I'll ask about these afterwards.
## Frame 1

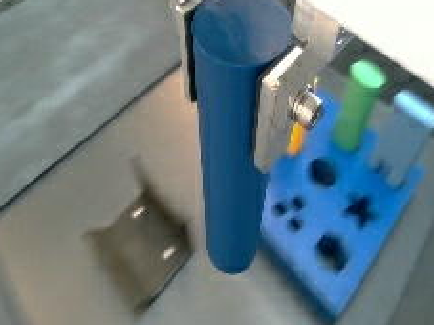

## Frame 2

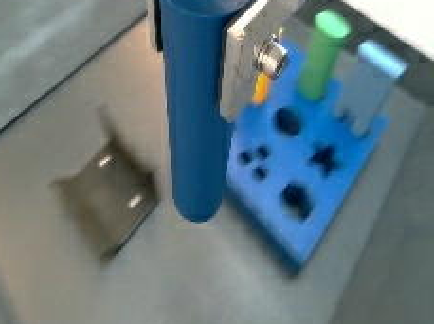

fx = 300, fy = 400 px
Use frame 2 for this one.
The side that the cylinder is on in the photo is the right.
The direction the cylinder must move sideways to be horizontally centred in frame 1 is left.
